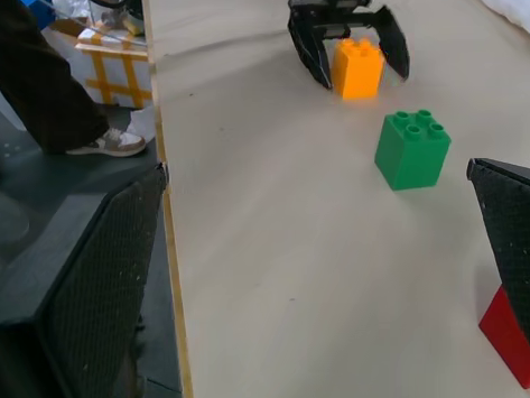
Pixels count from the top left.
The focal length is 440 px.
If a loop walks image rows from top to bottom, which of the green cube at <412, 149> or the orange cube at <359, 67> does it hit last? the green cube
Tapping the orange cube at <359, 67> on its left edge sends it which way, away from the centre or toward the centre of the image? away from the centre
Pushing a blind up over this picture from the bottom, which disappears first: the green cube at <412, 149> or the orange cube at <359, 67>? the green cube
